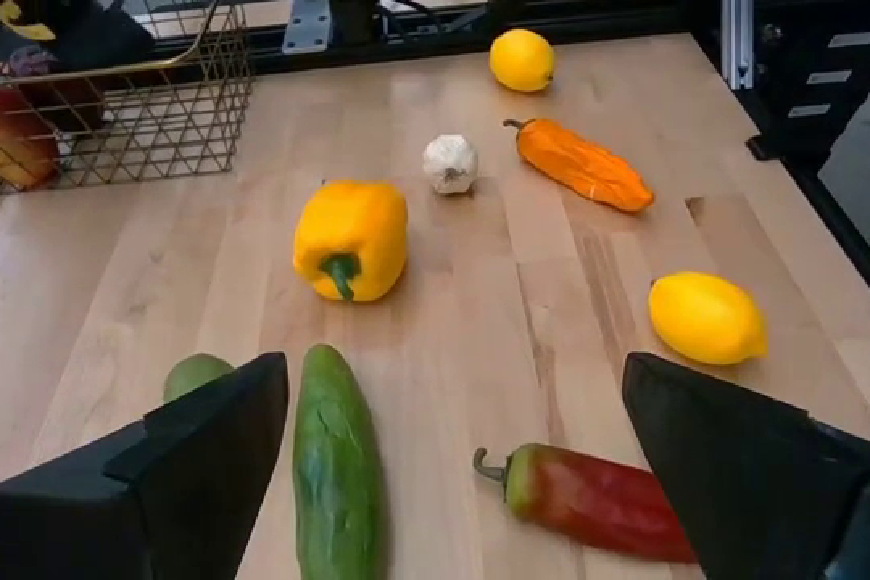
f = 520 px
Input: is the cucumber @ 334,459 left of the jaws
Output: Yes
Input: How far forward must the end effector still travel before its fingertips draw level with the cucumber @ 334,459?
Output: 128 mm
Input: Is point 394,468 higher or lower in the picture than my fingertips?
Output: Lower
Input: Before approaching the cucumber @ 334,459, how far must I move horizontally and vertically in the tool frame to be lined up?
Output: Left 50 mm, then down 117 mm
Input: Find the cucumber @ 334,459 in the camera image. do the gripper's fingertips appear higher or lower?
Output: Higher
